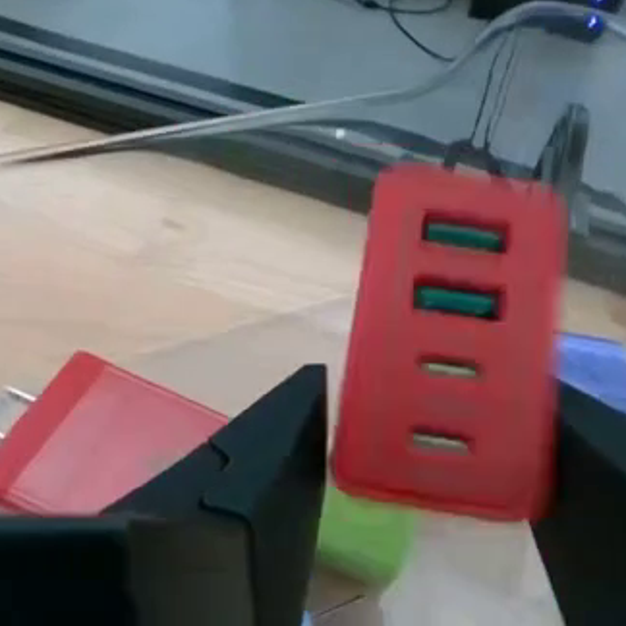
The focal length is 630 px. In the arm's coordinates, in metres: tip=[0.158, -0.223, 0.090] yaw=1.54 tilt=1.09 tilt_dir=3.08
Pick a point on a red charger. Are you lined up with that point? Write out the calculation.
Red charger: pixel (453, 341)
Going straight down, the gripper lands at: (414, 389)
Offset right in the picture: about 0.001 m
Offset up in the picture: about -0.010 m, after correcting for the viewing angle (in raw pixels, the point is above the landing spot)
Picture right, in the arm's axes = (cos(yaw), sin(yaw)) = (cos(1.54), sin(1.54)) = (0.031, 1.000)
Picture up, in the arm's axes = (-sin(yaw), cos(yaw)) = (-1.000, 0.031)
Move = offset right * picture right + offset up * picture up = 0.001 * (0.031, 1.000) + (-0.010) * (-1.000, 0.031) = (0.010, 0.001) m
Goal = tip + move = (0.158, -0.223) + (0.010, 0.001) = (0.168, -0.222) m
Distance to move = sqrt(0.010^2 + 0.001^2) = 0.010 m
Lined up (within 0.02 m)? 0.010 < 0.02, so yes
